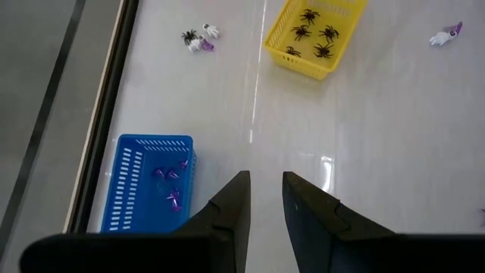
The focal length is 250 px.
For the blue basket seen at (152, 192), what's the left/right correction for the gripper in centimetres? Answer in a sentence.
To be in line with the blue basket seen at (152, 192), the fingertips should slide 15 centimeters left.
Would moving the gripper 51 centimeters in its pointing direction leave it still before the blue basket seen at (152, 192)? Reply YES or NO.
NO
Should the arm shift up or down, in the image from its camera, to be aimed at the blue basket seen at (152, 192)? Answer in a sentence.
Per the wrist feed, pointing the jaws at the blue basket seen at (152, 192) needs a move down.
